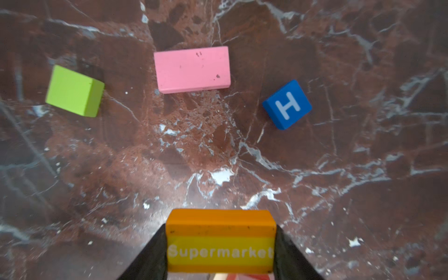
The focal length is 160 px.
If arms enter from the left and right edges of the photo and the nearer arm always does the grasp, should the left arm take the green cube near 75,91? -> yes
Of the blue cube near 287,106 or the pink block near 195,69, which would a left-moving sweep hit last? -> the pink block
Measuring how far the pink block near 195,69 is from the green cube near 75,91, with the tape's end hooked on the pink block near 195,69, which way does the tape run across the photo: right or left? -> left
